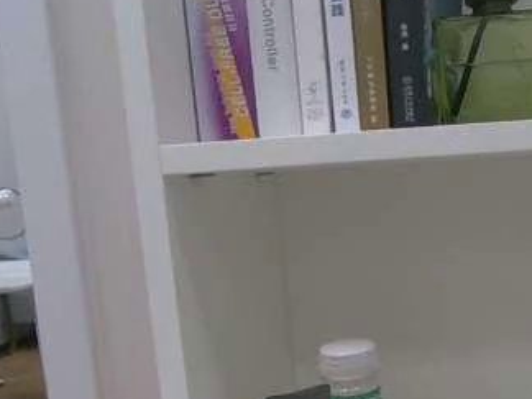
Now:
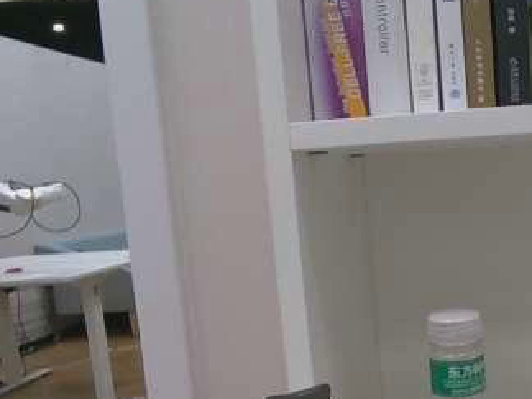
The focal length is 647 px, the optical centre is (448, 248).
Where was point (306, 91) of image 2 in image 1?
[191, 110]
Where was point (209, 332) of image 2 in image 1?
[118, 356]
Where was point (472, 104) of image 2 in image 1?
[364, 125]
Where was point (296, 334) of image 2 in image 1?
[171, 370]
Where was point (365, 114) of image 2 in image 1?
[253, 135]
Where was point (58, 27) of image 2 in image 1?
hidden
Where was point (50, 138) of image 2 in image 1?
[4, 142]
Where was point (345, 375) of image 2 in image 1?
out of view
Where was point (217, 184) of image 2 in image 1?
[124, 202]
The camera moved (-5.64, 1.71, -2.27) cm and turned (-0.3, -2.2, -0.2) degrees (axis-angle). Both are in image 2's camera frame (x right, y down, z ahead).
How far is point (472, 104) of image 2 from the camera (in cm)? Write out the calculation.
Match in image 1: (364, 125)
Lens distortion: small
With the camera's turn undone = (364, 125) rotated by (0.3, 2.2, 0.2) degrees = (390, 122)
Shift in x = 390 - 472 = -82 px
Pixels from centre = 390 - 448 = -58 px
Depth = (focal length * move right - pixels from centre * move ahead) / shift = (647 * (-5.64) - (-58) * (-2.27)) / (-82) = (-3649.08 - 131.66) / (-82) = -3780.74 / (-82) = 46.1 cm
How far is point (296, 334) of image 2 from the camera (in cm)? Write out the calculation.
Match in image 1: (171, 370)
Lens distortion: small
With the camera's turn undone = (171, 370) rotated by (0.3, 2.2, 0.2) degrees = (200, 364)
Shift in x = 200 - 296 = -96 px
Pixels from centre = 200 - 448 = -248 px
Depth = (focal length * move right - pixels from centre * move ahead) / shift = (647 * (-5.64) - (-248) * (-2.27)) / (-96) = (-3649.08 - 562.96) / (-96) = -4212.04 / (-96) = 43.9 cm
